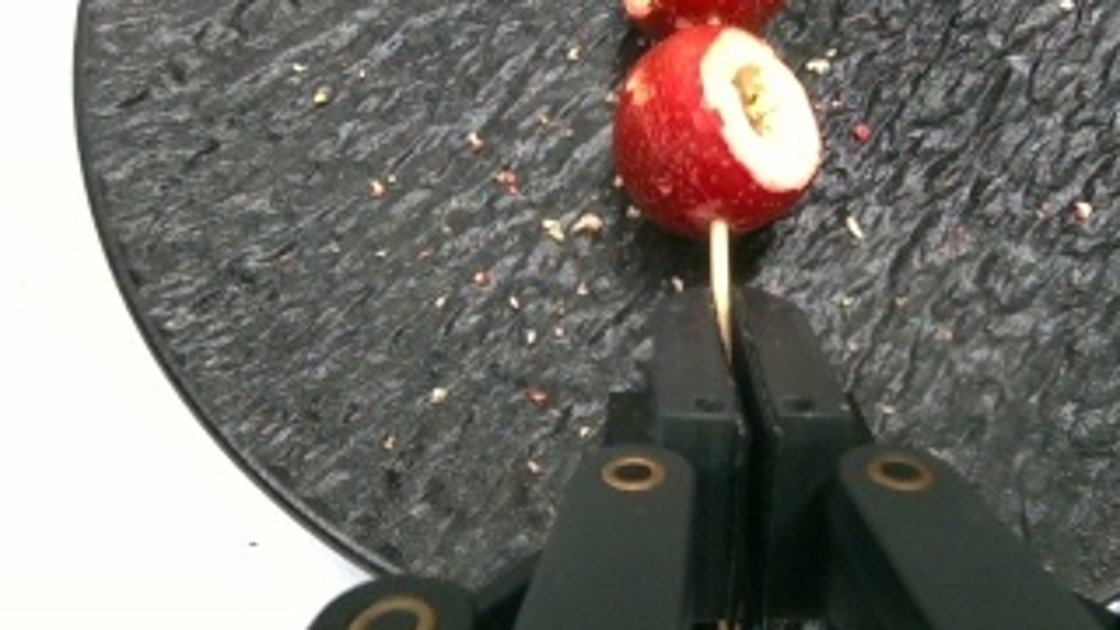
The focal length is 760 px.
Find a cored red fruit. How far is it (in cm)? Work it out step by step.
Pixel: (712, 124)
Edges: (666, 42), (758, 227)
Span in the image = √((758 - 666)² + (227 - 42)²) = 207 px
True span ≈ 2.5 cm
Depth = focal length × true span / span in the image = 760 × 2.5 / 207 = 9.2 cm
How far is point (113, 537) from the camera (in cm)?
11.3
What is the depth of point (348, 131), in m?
0.121
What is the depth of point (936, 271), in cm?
12.5
